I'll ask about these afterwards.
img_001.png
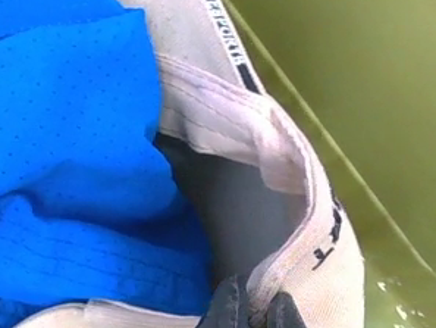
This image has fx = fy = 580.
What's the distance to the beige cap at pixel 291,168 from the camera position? Its depth is about 5.7 inches.
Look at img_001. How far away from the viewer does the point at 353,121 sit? Around 9.3 inches.
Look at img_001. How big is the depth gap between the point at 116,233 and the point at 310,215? By about 1.4 inches.
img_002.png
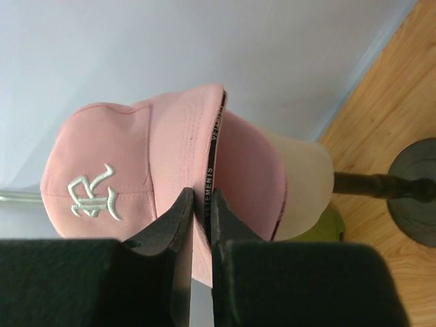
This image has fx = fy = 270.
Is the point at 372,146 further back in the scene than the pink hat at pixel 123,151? yes
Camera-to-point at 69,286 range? Depth: 1.2 inches.
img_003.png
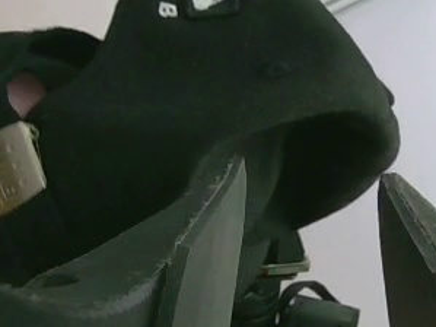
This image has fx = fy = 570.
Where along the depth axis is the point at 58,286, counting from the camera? The camera is 3.0 inches from the point at 58,286.
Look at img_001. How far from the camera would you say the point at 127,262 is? Close to 6.5 inches.
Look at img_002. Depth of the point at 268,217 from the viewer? Close to 7.0 inches.
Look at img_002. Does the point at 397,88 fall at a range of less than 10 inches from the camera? no
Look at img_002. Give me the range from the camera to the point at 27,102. Depth: 23.9 inches.
